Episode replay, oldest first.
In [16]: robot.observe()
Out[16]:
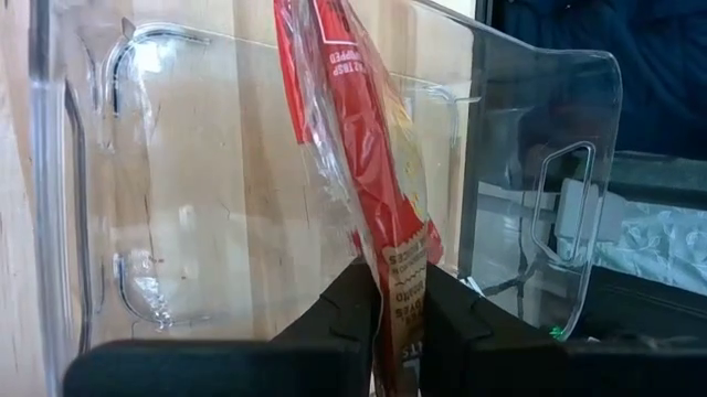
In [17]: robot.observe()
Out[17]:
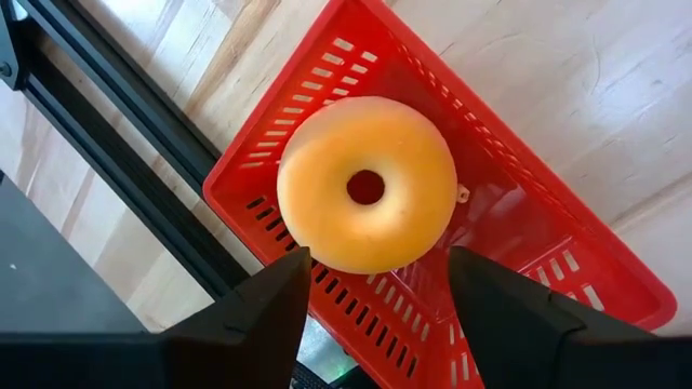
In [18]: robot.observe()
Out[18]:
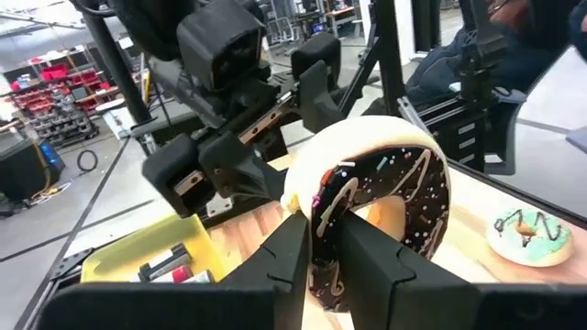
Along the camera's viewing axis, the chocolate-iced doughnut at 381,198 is 10.1 centimetres out.
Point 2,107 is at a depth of 405.5 centimetres.
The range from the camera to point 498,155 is 119.3 centimetres.
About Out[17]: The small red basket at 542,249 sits 17.0 centimetres from the camera.
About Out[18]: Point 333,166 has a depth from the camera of 8.9 centimetres.
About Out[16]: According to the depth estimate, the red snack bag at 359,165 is 7.6 centimetres from the camera.
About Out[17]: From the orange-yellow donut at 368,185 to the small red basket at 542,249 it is 9.1 centimetres.
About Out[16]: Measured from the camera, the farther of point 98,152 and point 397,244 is point 98,152.
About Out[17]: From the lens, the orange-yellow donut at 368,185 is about 17.5 centimetres away.
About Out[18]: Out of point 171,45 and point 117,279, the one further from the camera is point 117,279.
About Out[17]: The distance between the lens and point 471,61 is 16.1 centimetres.
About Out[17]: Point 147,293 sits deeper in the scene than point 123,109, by 7.6 centimetres.
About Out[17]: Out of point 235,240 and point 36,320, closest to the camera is point 235,240.
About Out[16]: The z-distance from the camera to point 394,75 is 23.7 centimetres.
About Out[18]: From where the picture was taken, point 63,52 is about 435.1 centimetres away.
